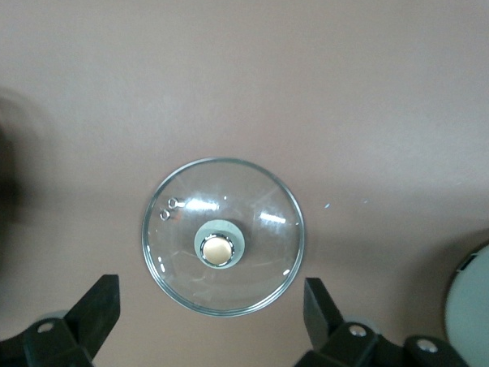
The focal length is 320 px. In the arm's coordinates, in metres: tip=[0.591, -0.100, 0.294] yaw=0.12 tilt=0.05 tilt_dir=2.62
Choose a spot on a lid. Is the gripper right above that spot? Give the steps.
Lid: pixel (223, 225)
Going straight down, the gripper lands at: (234, 206)
Error right in the image ≈ -0.014 m
Error up in the image ≈ -0.023 m
Image right, in the arm's axes = (cos(yaw), sin(yaw)) = (cos(0.12), sin(0.12)) = (0.993, 0.120)
Image up, in the arm's axes = (-sin(yaw), cos(yaw)) = (-0.120, 0.993)
Move = error right * image right + error up * image up = -0.014 * (0.993, 0.120) + (-0.023) * (-0.120, 0.993) = (-0.011, -0.025) m
Target = tip + move = (0.591, -0.100) + (-0.011, -0.025) = (0.580, -0.125) m
Distance to move = sqrt((-0.011)^2 + (-0.025)^2) = 0.027 m
Lined up (within 0.02 m)? 0.027 >= 0.02, so no
